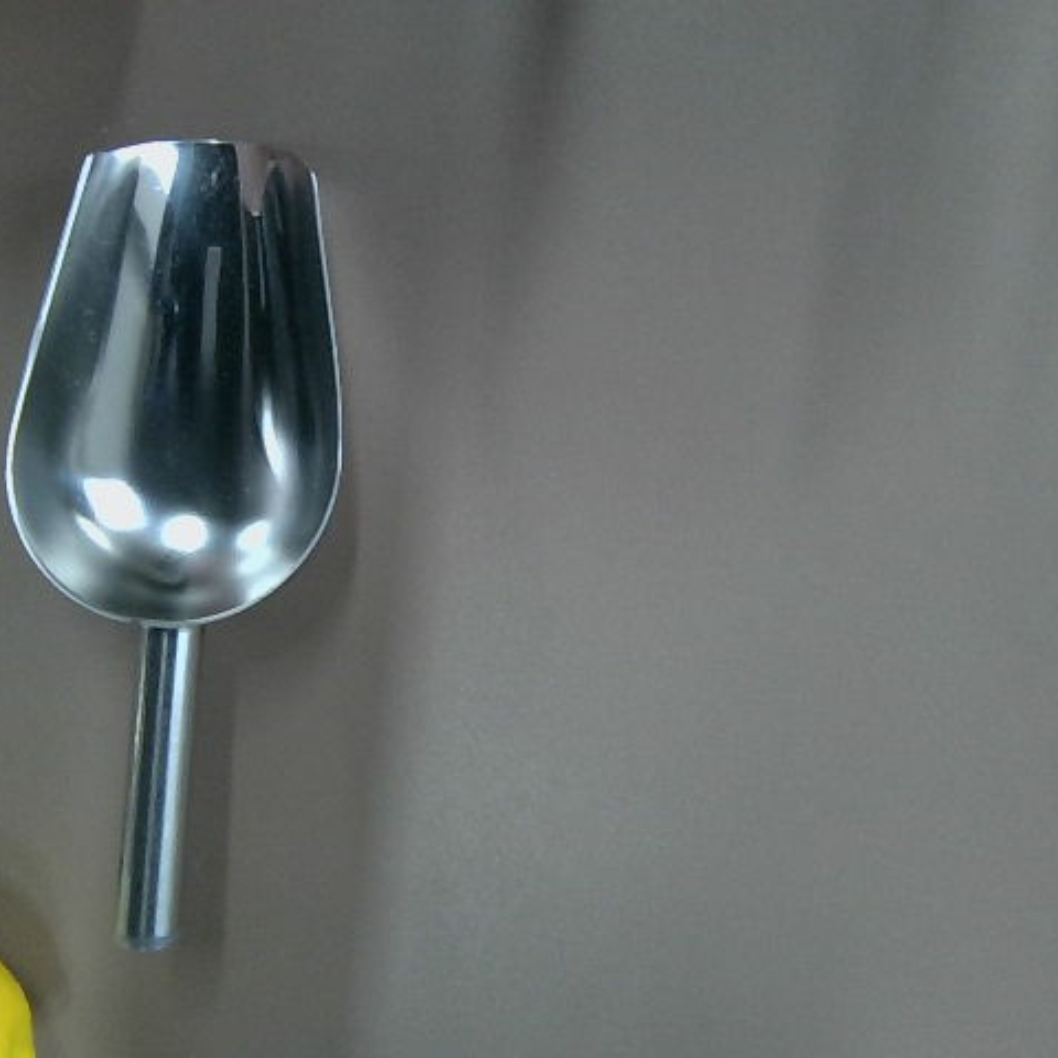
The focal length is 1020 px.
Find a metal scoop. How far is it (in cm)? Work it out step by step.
Position in the image: (175, 428)
Edges: (9, 503), (294, 570)
Apparent size = √((294 - 9)² + (570 - 503)²) = 293 px
Actual size ≈ 8.4 cm
Depth = focal length × actual size / apparent size = 1020 × 8.4 / 293 = 29.2 cm
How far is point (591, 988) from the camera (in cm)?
35.1
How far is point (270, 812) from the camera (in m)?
0.348
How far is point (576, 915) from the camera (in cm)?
34.8
